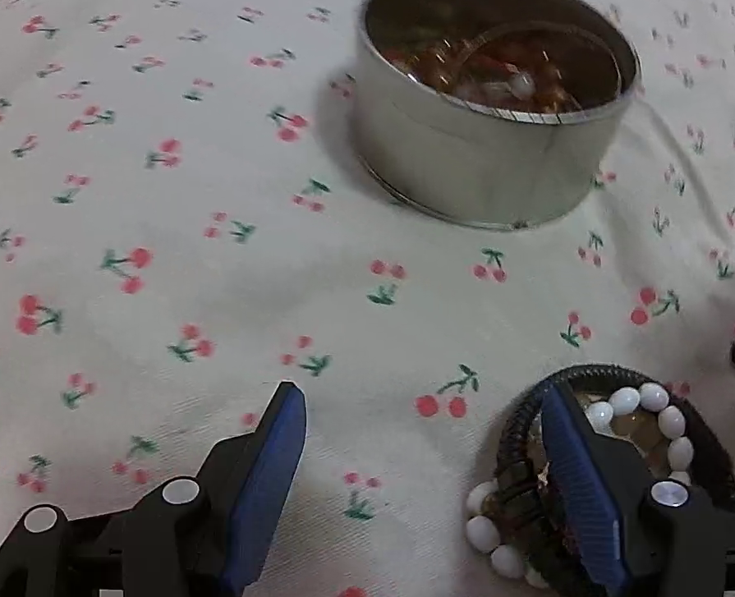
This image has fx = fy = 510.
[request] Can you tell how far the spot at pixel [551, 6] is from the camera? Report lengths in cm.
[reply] roughly 16.5 cm
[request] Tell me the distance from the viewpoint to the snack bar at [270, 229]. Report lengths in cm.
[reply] The camera can't see the snack bar from here.
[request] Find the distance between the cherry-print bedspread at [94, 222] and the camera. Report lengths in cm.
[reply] roughly 14.5 cm
